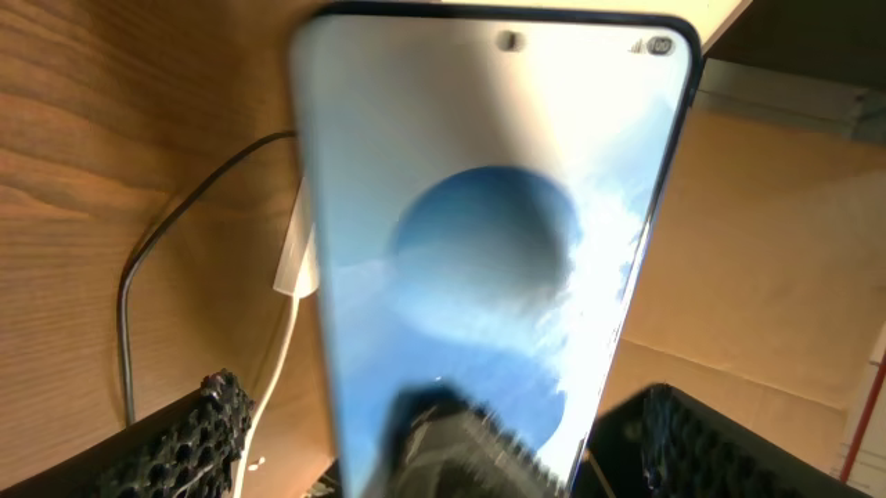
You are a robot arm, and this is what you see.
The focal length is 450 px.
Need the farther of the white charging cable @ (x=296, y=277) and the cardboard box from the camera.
The cardboard box.
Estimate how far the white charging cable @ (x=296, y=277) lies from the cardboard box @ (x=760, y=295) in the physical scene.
70.0 cm.
